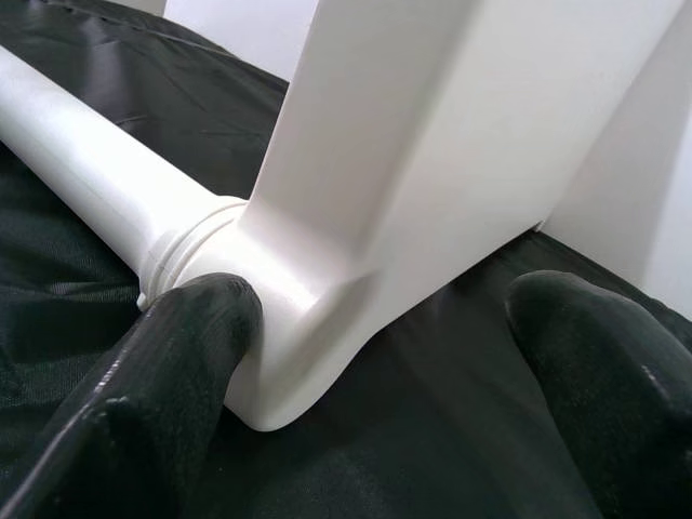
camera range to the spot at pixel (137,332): 6.8 cm
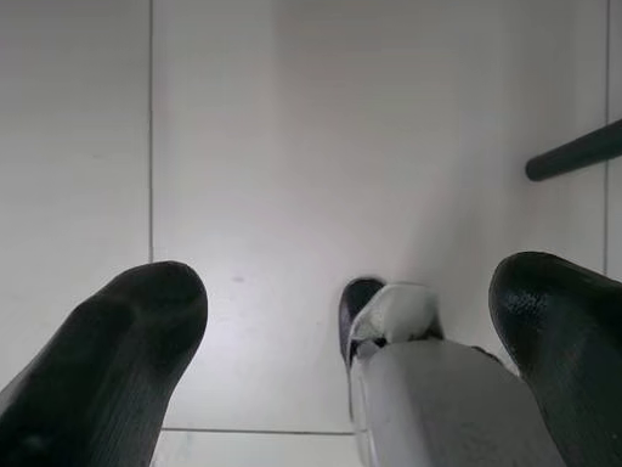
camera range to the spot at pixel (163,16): 64.6 cm
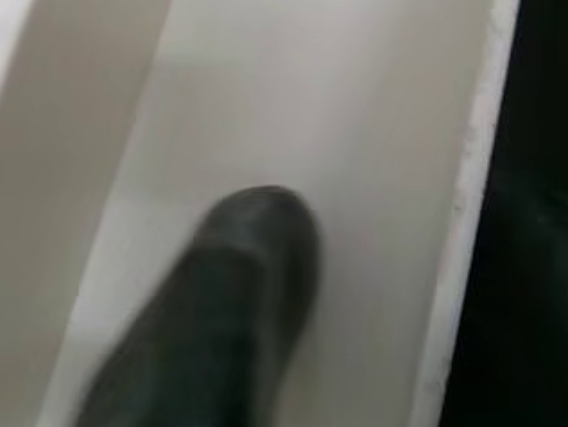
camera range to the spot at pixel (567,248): 7.1 cm
